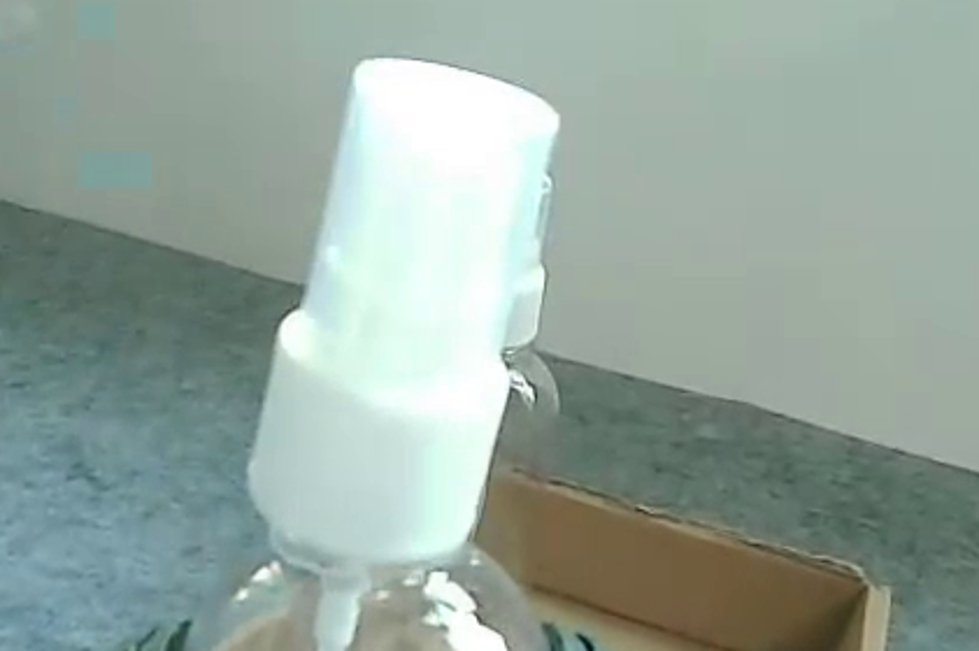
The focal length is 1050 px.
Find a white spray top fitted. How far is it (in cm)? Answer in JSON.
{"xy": [387, 389], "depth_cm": 8.6}
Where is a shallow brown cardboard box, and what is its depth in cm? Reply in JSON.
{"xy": [759, 640], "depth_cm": 31.5}
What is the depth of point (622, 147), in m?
0.43
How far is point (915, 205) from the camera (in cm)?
39.3
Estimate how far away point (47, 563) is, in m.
0.34
